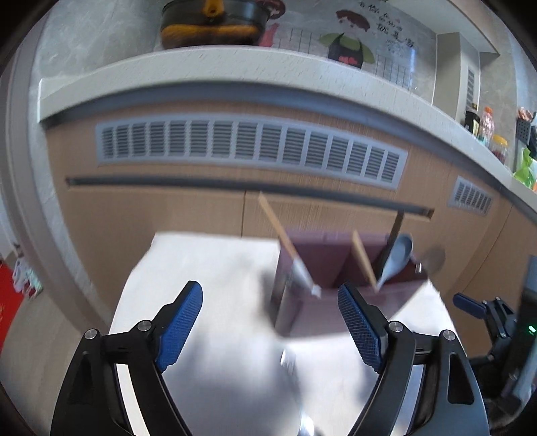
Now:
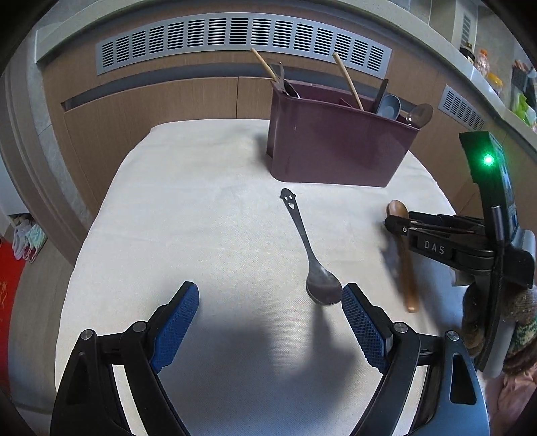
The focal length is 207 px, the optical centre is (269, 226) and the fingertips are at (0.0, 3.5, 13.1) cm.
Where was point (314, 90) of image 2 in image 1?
[324, 249]
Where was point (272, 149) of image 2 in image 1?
[277, 303]
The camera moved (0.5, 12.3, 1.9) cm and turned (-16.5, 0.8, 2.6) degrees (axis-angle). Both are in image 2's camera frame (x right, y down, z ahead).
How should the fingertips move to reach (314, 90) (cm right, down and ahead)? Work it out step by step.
Match in image 1: (324, 249)
Lens distortion: too large to triangulate
Depth ≈ 21.4 cm
Right of the camera ≈ 5.7 cm
Down from the camera ≈ -17.2 cm
Offset = (right, down, depth) − fingertips = (5.7, -17.2, 21.4) − (0.0, 3.5, 13.1) = (5.7, -20.7, 8.3) cm
Between the fingers? no
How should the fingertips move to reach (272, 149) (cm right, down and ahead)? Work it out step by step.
Match in image 1: (277, 303)
Lens distortion: too large to triangulate
Depth ≈ 24.9 cm
Right of the camera ≈ 0.4 cm
Down from the camera ≈ -9.8 cm
Offset = (right, down, depth) − fingertips = (0.4, -9.8, 24.9) − (0.0, 3.5, 13.1) = (0.4, -13.3, 11.8) cm
Between the fingers? no
